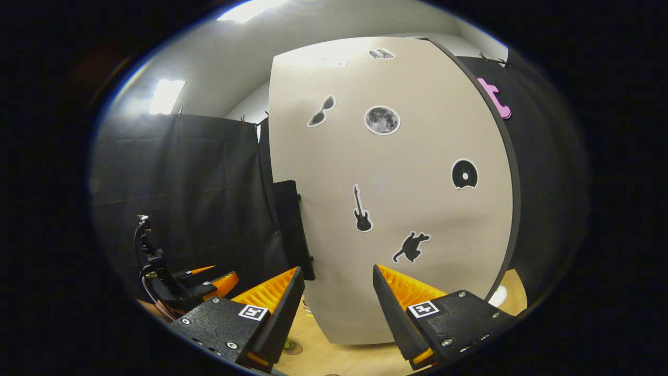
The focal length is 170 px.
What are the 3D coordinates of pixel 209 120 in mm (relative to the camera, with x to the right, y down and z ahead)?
(-960, -620, 896)

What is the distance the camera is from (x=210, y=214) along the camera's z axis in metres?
1.041

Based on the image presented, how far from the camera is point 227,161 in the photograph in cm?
111.4

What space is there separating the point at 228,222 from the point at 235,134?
0.804m

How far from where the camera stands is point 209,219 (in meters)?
1.014

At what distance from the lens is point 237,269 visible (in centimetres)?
97.6

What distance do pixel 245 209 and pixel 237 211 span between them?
0.100 meters

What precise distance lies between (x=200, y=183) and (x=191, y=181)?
0.310 ft

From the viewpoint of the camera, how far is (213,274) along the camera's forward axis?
78.6 cm

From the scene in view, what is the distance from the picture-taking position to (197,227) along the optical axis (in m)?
0.880

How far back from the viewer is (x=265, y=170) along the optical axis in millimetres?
1043

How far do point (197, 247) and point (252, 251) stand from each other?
44.7 centimetres

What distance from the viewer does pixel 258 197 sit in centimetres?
105.3

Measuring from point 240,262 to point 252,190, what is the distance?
0.649 metres

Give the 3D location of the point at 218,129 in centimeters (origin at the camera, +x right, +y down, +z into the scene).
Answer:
(-89.5, -54.7, 97.4)

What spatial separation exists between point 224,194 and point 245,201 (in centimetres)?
25.9

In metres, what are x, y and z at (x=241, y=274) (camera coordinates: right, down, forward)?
(-0.709, 0.707, 0.977)

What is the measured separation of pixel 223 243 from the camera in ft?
3.331
